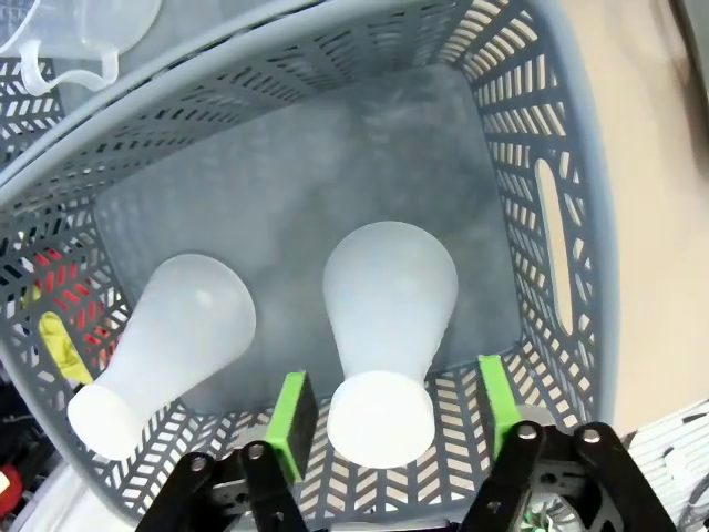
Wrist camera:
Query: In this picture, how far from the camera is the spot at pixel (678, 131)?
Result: Roughly 20.8 cm.
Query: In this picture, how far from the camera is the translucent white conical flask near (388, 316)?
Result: Roughly 17.5 cm.
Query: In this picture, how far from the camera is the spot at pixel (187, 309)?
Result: Roughly 22.0 cm.
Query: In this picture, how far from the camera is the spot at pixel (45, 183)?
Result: Roughly 14.5 cm.
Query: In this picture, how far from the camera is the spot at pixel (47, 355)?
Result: Roughly 19.7 cm.
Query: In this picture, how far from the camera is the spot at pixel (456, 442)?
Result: Roughly 21.4 cm.
